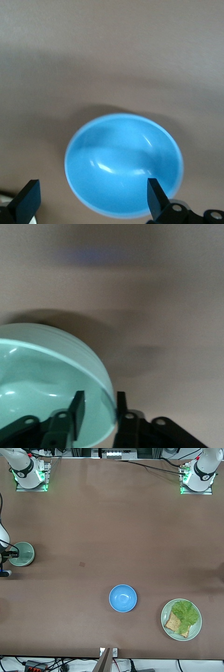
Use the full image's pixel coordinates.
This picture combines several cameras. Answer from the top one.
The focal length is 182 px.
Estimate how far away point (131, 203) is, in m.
0.238
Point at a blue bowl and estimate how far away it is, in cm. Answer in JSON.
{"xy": [123, 163], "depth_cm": 26.1}
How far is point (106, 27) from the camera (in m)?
0.217
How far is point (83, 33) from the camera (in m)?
0.221
